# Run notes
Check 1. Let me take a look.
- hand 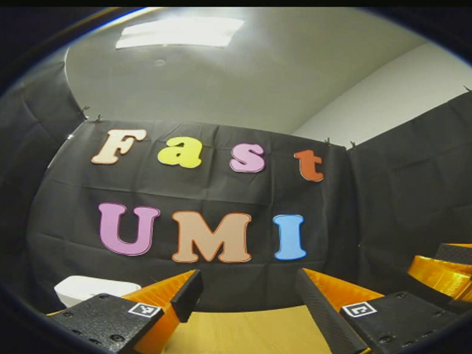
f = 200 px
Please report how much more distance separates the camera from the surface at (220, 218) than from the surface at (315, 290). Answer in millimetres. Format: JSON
{"result_mm": 710}

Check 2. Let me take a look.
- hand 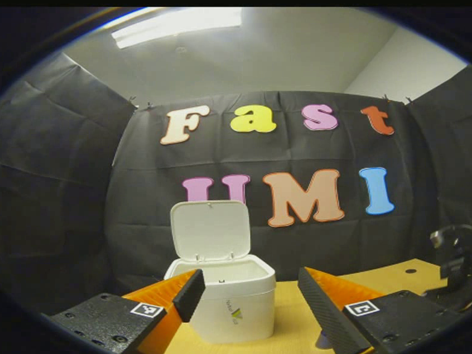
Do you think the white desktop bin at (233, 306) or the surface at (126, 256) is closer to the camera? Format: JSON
{"result": "white desktop bin at (233, 306)"}

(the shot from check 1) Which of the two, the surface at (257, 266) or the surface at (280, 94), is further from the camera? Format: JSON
{"result": "surface at (280, 94)"}

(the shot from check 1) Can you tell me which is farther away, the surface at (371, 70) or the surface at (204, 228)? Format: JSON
{"result": "surface at (371, 70)"}

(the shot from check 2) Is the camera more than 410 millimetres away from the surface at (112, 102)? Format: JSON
{"result": true}

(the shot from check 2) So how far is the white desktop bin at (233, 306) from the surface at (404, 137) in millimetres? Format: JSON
{"result_mm": 1029}

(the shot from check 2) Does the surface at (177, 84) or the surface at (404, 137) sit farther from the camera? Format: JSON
{"result": "surface at (177, 84)"}

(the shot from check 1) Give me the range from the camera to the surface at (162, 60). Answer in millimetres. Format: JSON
{"result_mm": 1651}

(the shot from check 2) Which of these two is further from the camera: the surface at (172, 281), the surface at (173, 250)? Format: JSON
{"result": "surface at (173, 250)"}

